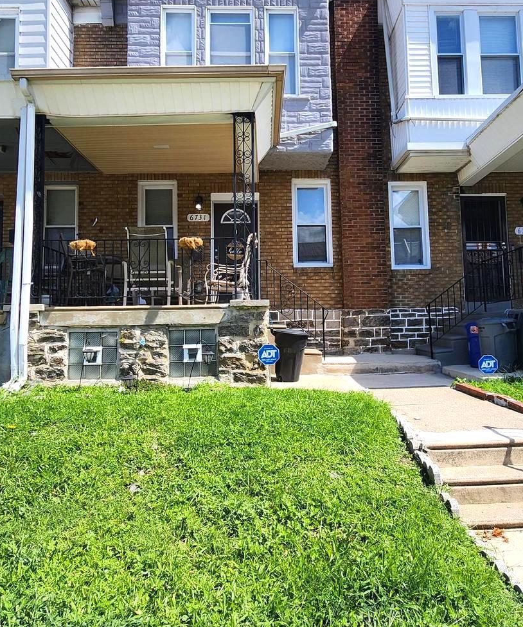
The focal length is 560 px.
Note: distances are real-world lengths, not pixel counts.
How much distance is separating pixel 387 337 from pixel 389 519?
801 cm

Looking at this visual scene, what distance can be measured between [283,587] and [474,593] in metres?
1.08

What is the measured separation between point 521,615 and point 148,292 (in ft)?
23.0

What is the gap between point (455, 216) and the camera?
39.3ft

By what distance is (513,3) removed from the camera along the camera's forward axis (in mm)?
11341

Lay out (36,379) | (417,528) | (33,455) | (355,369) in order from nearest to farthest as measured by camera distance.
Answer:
1. (417,528)
2. (33,455)
3. (36,379)
4. (355,369)

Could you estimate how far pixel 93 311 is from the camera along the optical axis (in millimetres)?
7930

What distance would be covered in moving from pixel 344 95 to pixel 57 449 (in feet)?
32.4

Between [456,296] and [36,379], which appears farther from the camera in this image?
[456,296]

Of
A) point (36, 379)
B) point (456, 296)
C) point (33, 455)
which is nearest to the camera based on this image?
point (33, 455)

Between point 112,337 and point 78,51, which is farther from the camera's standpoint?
point 78,51

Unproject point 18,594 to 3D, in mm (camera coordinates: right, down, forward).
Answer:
(-1348, 1563, 3218)

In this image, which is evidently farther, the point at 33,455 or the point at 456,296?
the point at 456,296

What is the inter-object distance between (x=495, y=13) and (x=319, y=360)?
8.12m

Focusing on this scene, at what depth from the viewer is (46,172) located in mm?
11829

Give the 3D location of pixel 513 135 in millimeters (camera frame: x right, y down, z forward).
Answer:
(4241, -2989, 9286)

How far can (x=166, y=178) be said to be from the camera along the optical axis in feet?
38.7

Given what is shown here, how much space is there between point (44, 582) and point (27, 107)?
6.95 m

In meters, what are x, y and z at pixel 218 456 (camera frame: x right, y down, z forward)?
(-0.36, 1.21, 4.82)

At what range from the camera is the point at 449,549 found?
3621mm

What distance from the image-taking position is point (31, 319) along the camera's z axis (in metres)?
7.95

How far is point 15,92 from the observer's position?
321 inches

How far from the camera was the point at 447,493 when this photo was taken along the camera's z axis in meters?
4.57
